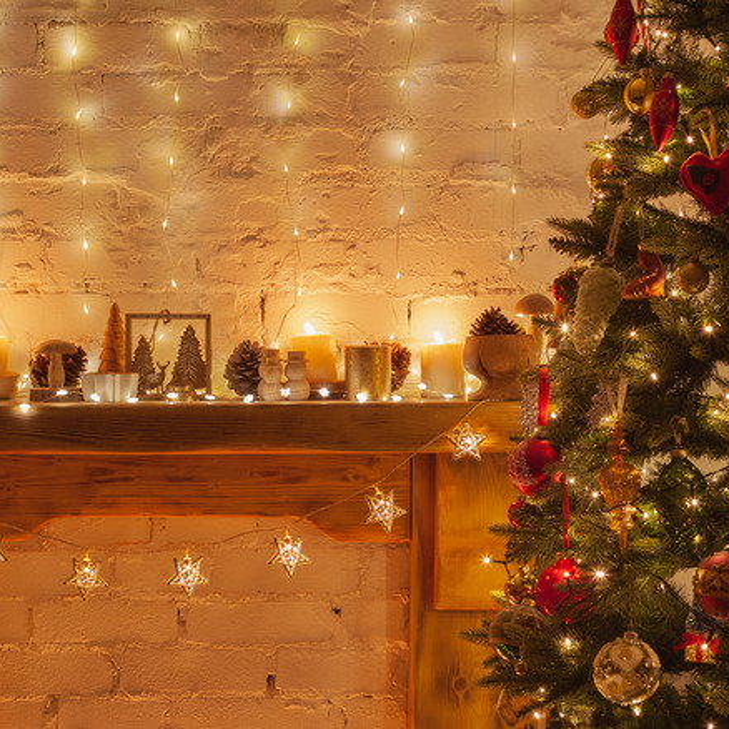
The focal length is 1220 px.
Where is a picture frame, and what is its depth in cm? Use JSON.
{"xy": [167, 353], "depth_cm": 214.9}
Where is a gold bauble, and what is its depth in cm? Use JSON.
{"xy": [619, 485], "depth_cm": 153.6}
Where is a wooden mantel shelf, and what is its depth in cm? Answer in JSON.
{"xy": [130, 428], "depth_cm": 194.2}
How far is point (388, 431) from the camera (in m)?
1.97
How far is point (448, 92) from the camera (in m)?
2.17
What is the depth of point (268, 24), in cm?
215.6
